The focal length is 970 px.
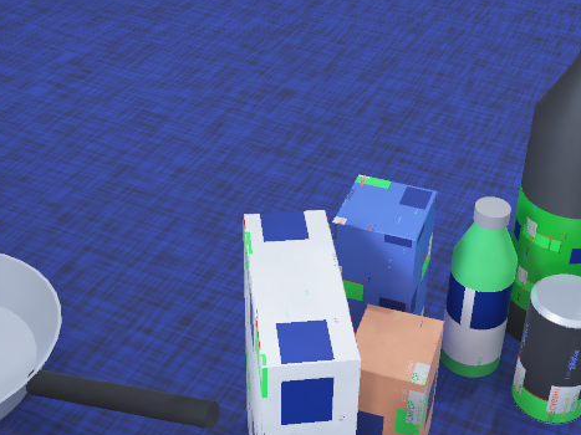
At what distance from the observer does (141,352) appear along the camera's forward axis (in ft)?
3.00

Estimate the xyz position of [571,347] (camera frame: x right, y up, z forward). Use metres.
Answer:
(0.229, -0.106, 0.786)

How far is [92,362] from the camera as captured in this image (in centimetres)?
90.6

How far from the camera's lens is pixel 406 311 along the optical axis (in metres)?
0.80

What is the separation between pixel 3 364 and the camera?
89.7 centimetres

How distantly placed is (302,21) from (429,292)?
64.3 centimetres

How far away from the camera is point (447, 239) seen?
1.06 m

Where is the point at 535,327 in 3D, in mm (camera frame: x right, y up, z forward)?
(202, -91, 798)

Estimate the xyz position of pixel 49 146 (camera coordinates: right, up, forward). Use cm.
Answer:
(-29.2, 8.7, 119.9)

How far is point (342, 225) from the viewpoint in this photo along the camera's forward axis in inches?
30.43

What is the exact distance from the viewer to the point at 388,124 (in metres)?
1.25

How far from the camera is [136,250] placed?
1.04 metres

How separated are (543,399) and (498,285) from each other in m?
0.10

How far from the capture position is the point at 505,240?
32.19 inches
